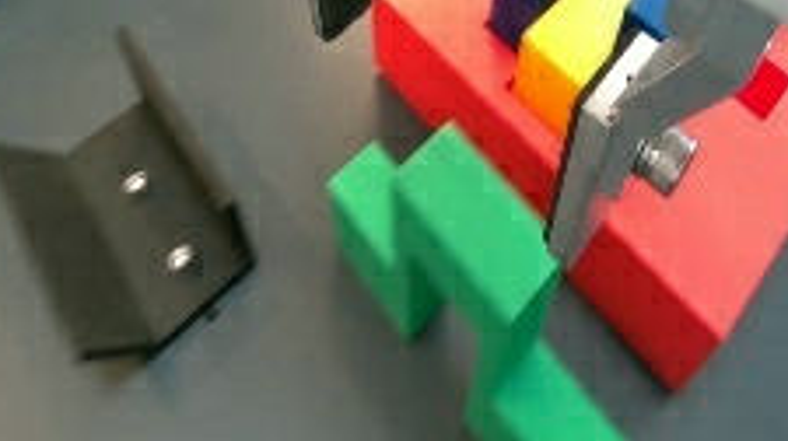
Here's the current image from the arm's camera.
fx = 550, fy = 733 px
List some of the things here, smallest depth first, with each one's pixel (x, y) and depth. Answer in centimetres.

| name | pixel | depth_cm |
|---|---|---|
| green block | [478, 236] | 19.4 |
| green block | [362, 190] | 26.8 |

